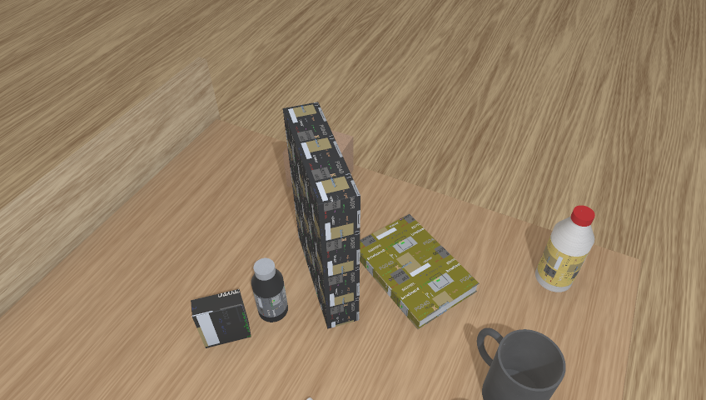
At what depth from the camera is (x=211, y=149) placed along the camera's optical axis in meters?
1.088

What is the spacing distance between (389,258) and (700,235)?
5.553 ft

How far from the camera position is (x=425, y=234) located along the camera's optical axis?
89.7 centimetres

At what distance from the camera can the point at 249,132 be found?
3.692 ft

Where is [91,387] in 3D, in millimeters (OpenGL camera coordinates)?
(-371, -265, -736)

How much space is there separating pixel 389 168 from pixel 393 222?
4.408ft

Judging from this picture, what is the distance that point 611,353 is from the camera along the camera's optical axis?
2.522ft

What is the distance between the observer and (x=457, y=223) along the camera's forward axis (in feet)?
3.099

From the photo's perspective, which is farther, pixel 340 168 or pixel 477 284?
pixel 477 284

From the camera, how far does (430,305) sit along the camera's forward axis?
0.800 m

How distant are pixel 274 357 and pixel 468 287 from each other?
318mm

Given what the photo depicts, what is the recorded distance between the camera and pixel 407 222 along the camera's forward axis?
3.004 ft

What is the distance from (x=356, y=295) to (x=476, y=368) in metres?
0.204

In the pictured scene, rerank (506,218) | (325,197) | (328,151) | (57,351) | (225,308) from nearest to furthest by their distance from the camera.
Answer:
(325,197) → (328,151) → (225,308) → (57,351) → (506,218)

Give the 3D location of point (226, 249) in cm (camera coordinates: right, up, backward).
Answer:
(-22.1, -8.6, -90.5)

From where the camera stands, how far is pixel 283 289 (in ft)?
2.537

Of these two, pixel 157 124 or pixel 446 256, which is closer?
pixel 446 256
